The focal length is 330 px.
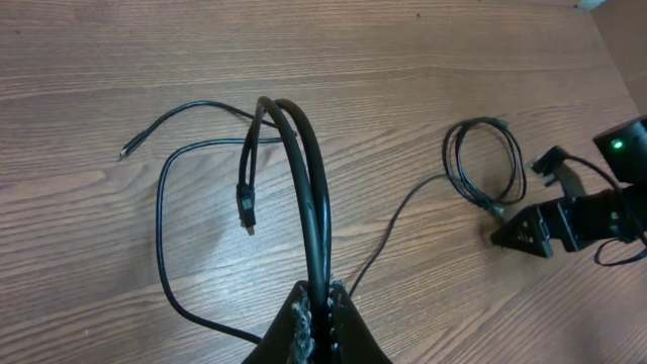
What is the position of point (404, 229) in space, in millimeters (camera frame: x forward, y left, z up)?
(447, -109, -63)

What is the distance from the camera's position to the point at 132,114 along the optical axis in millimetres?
352

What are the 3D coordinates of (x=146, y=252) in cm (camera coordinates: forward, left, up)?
(32.1, 17.6, -6.9)

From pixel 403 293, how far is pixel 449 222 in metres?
0.13

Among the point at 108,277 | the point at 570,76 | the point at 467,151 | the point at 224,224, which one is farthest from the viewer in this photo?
the point at 570,76

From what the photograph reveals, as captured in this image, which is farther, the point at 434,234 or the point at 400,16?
the point at 400,16

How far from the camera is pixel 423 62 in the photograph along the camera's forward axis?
0.55m

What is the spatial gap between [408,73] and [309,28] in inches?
6.88

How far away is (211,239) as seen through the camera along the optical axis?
34.8 cm

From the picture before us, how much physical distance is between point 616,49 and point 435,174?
0.75m

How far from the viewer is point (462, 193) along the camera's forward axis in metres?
0.51

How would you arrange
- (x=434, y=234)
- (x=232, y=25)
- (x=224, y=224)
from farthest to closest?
(x=434, y=234) → (x=232, y=25) → (x=224, y=224)

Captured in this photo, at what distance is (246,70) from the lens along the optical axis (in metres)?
0.42

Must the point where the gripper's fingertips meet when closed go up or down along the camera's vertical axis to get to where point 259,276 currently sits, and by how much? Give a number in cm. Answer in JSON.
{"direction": "down", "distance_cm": 6.9}

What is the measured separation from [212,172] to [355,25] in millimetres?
329

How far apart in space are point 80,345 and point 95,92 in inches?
9.68

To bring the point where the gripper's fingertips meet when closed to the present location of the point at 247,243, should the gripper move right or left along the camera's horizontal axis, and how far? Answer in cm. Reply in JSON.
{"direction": "left", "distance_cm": 8.4}

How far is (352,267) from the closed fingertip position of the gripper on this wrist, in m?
0.32

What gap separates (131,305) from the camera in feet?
1.00

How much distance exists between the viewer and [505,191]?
0.55 m

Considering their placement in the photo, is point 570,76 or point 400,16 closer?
point 400,16

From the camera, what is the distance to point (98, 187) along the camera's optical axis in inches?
12.62

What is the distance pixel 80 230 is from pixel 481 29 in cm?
73.1

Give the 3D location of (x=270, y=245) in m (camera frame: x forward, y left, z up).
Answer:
(0.370, 0.061, -0.071)

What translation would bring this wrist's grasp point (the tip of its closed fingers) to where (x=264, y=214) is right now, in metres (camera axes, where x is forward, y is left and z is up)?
(0.282, 0.068, -0.003)

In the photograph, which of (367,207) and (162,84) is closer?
(162,84)

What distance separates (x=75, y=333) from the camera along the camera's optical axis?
28.4 centimetres
